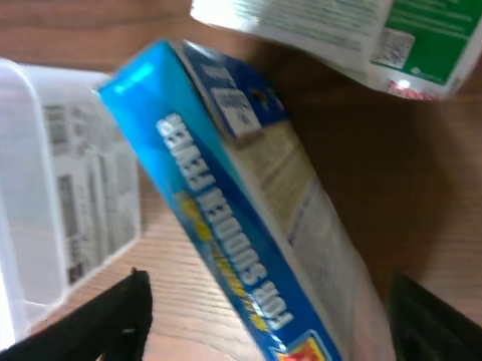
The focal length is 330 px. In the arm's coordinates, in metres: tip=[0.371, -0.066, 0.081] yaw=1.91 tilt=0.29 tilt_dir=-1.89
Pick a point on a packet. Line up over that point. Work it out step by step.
Packet: pixel (373, 31)
Going straight down, the gripper lands at: (268, 298)
Offset right in the image: about 0.028 m
Offset up in the image: about 0.088 m
Image right, in the arm's axes = (cos(yaw), sin(yaw)) = (cos(1.91), sin(1.91)) = (-0.333, 0.943)
Image up, in the arm's axes = (-sin(yaw), cos(yaw)) = (-0.943, -0.333)
Move = offset right * image right + offset up * image up = 0.028 * (-0.333, 0.943) + 0.088 * (-0.943, -0.333) = (-0.092, -0.003) m
New position = tip + move = (0.371, -0.066) + (-0.092, -0.003) = (0.279, -0.069) m
Length of the move = sqrt((-0.092)^2 + (-0.003)^2) = 0.092 m
Lined up to begin with (within 0.02 m)? 0.092 >= 0.02, so no
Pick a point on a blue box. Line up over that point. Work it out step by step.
Blue box: pixel (253, 215)
Going straight down, the gripper lands at: (268, 298)
Offset right in the image: about -0.003 m
Offset up in the image: about 0.027 m
Image right, in the arm's axes = (cos(yaw), sin(yaw)) = (cos(1.91), sin(1.91)) = (-0.333, 0.943)
Image up, in the arm's axes = (-sin(yaw), cos(yaw)) = (-0.943, -0.333)
Move = offset right * image right + offset up * image up = -0.003 * (-0.333, 0.943) + 0.027 * (-0.943, -0.333) = (-0.024, -0.012) m
New position = tip + move = (0.371, -0.066) + (-0.024, -0.012) = (0.347, -0.078) m
Length of the move = sqrt((-0.024)^2 + (-0.012)^2) = 0.027 m
Lined up to begin with (within 0.02 m)? 0.027 >= 0.02, so no
